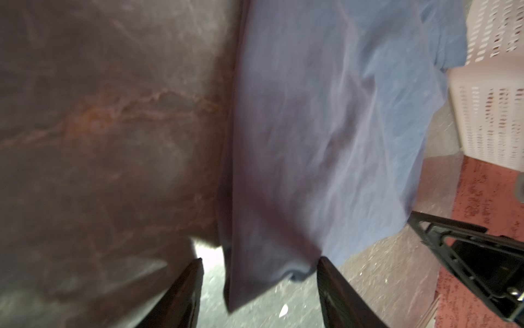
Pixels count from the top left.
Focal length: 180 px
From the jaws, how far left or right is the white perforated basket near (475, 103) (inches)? right: 14
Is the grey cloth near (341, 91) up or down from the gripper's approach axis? up
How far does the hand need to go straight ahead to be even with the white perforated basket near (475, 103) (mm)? 250
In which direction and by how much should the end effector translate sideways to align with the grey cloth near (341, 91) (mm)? right: 49
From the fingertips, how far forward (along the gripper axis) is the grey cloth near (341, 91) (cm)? 5
